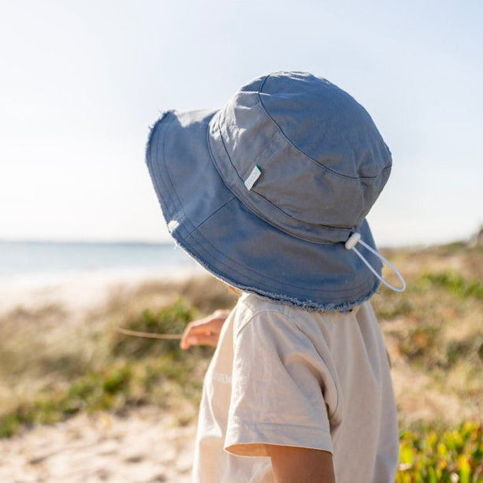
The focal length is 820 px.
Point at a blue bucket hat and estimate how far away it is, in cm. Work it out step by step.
Location: (276, 190)
Endpoints: (167, 112), (380, 277)
Size in pixels = sqrt((380 - 167)^2 + (277 - 112)^2) = 269 px
True size: about 29.3 cm
Distance = focal length * true size / size in pixels = 820 * 29.3 / 269 = 89.3 cm
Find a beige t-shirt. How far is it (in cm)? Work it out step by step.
Location: (296, 395)
Endpoints: (202, 401), (391, 387)
Size in pixels = sqrt((391 - 202)^2 + (401 - 387)^2) = 190 px
True size: about 20.2 cm
Distance = focal length * true size / size in pixels = 820 * 20.2 / 190 = 87.2 cm
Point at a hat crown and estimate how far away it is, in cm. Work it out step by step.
Location: (300, 154)
Endpoints: (229, 101), (369, 208)
Size in pixels = sqrt((369 - 229)^2 + (208 - 101)^2) = 176 px
True size: about 19.0 cm
Distance = focal length * true size / size in pixels = 820 * 19.0 / 176 = 88.5 cm
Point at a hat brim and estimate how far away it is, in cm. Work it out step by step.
Location: (243, 229)
Endpoints: (147, 150), (349, 308)
Size in pixels = sqrt((349 - 147)^2 + (308 - 150)^2) = 256 px
True size: about 28.2 cm
Distance = focal length * true size / size in pixels = 820 * 28.2 / 256 = 90.3 cm
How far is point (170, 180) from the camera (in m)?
0.98
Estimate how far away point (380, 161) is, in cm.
91.1
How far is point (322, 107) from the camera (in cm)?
88.7
